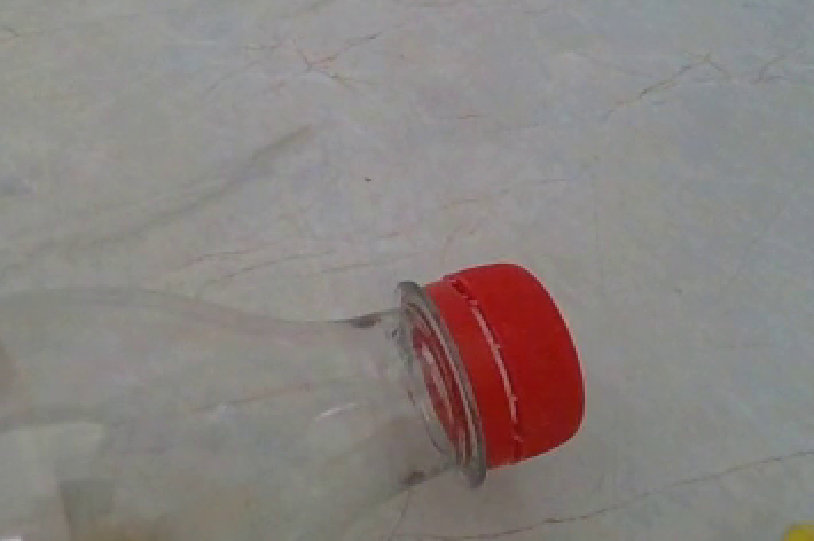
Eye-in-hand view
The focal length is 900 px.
Suppose the red cap at <503, 317> leans over sideways onto the pink-labelled bottle at <8, 489>. Which side of the red cap at <503, 317> should be propped, left or right, camera's view?
Left.
Does the pink-labelled bottle at <8, 489> fall inside the left half of the frame?
Yes.
If you slide a sheet of paper down over the printed photo from its top edge, which of the red cap at <503, 317> or the pink-labelled bottle at <8, 489> gets hidden first?
The red cap.
